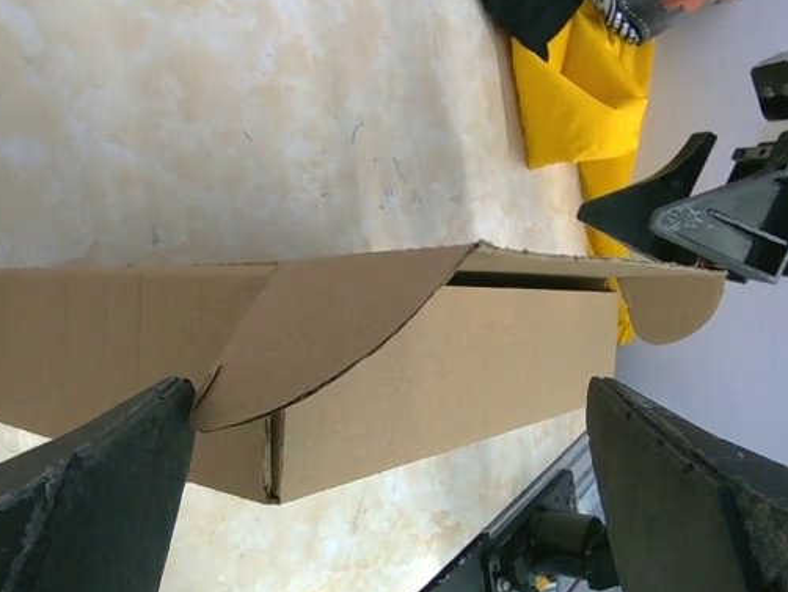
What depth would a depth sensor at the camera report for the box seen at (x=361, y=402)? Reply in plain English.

The box seen at (x=361, y=402) lies at roughly 199 millimetres from the camera.

